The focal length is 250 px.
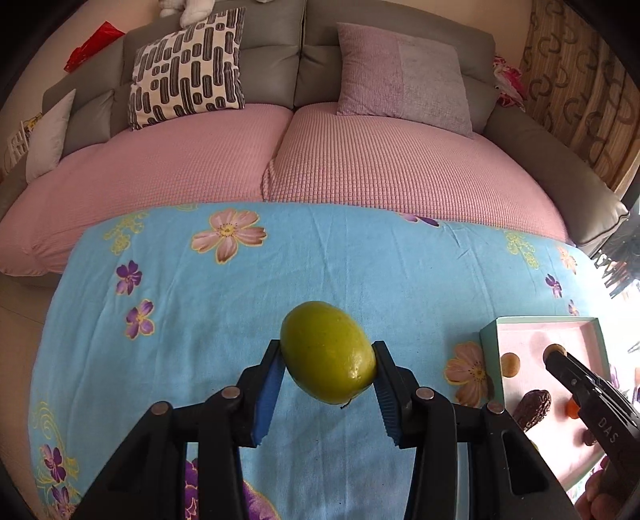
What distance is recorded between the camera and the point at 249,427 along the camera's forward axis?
2.54 inches

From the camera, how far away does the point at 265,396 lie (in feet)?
0.26

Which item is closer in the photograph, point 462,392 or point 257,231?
point 462,392

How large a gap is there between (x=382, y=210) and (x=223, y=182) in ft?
0.85

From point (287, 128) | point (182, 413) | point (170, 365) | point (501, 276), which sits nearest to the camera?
point (182, 413)

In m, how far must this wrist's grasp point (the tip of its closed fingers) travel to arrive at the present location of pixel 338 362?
0.04

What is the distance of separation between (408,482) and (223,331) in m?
0.21

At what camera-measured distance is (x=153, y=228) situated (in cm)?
26.2

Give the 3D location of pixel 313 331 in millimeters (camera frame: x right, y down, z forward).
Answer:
(-4, 21, 100)

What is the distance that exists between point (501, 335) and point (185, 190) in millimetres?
498

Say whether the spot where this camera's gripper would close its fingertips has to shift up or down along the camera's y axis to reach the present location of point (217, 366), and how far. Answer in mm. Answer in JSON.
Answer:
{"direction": "down", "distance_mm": 39}

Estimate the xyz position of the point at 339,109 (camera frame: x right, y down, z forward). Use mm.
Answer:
(39, -446, 520)

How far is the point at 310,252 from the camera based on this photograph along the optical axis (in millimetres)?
263

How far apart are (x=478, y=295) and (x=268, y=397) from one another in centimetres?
26.7

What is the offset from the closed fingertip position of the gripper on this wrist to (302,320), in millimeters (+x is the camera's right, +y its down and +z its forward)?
(-9, -18, -25)

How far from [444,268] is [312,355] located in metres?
0.23

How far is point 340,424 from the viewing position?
17.5 centimetres

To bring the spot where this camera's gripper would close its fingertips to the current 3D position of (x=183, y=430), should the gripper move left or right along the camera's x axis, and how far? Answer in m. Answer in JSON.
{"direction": "left", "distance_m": 0.047}

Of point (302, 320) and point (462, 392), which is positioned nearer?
point (302, 320)

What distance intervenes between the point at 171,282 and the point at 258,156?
12.71 inches

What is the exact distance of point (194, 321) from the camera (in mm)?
208

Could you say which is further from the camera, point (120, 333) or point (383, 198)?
point (383, 198)

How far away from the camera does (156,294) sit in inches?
8.50

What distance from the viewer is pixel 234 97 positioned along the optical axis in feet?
1.67

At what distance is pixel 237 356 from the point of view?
0.20m

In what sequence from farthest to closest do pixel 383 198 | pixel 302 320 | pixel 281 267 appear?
1. pixel 383 198
2. pixel 281 267
3. pixel 302 320

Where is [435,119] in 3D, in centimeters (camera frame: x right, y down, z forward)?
(30.2, -44.3, 51.1)
